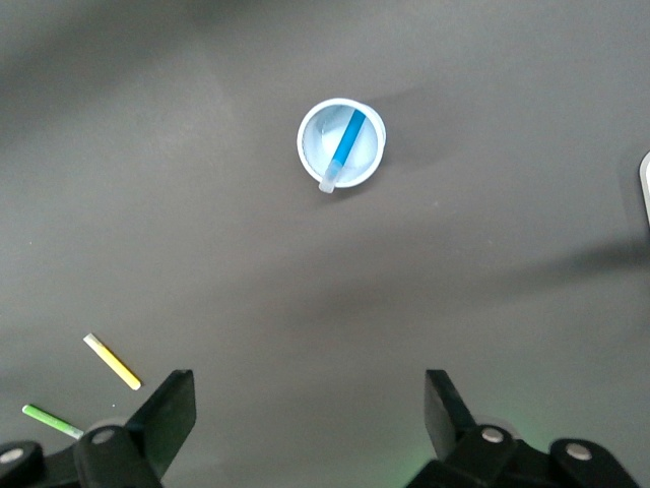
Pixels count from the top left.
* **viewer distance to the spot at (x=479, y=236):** 51 cm
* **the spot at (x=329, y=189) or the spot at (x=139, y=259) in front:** the spot at (x=329, y=189)
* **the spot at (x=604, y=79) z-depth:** 42 cm
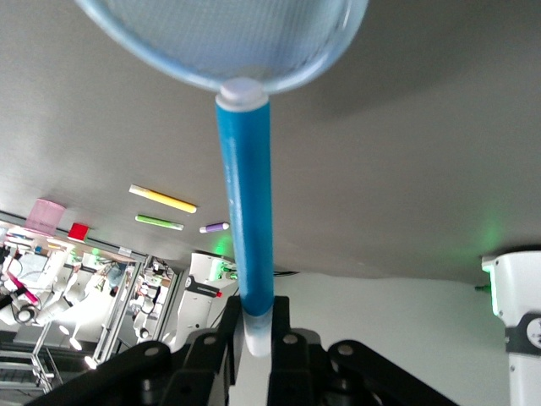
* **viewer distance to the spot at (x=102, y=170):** 58 cm
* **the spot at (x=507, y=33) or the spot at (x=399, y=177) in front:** the spot at (x=507, y=33)
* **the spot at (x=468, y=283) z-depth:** 76 cm
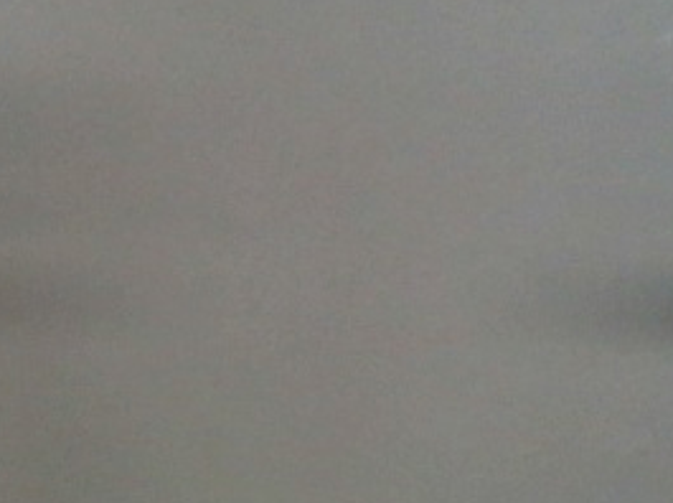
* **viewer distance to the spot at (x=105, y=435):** 56 cm
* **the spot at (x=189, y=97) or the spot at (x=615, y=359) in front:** the spot at (x=189, y=97)
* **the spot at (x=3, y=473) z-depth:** 56 cm
